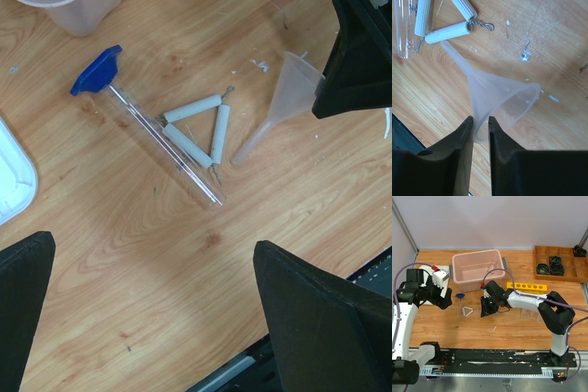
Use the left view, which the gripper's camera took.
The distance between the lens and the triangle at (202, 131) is 34.0 cm.
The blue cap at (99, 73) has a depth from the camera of 27.8 cm.
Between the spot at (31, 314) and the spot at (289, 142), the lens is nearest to the spot at (31, 314).
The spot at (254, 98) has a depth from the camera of 34.6 cm.
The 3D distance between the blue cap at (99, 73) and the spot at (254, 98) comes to 14.9 cm.
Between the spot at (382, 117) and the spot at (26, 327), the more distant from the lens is the spot at (382, 117).
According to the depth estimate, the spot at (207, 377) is 36.6 cm from the camera.
